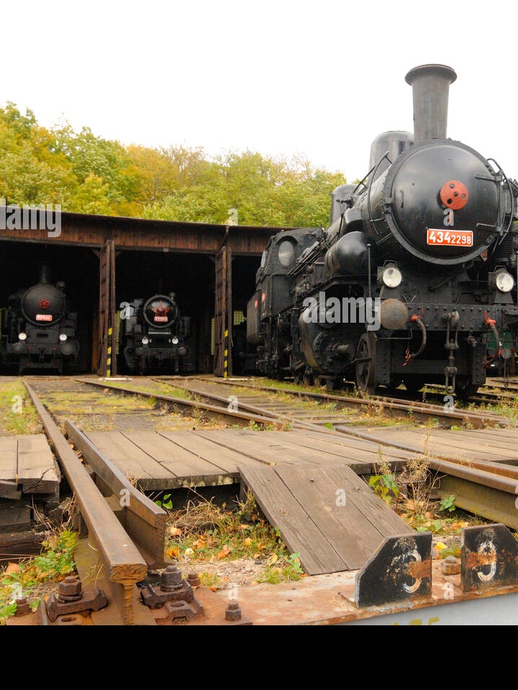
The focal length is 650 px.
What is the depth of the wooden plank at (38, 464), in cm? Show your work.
Endpoints: (38, 434), (38, 494)
Physical span ≈ 28.2 cm
Span in pixels = 494 - 434 = 60 px
Distance from the camera = focal length · physical span / span in pixels = 650 · 28.2 / 60 = 305.5 cm
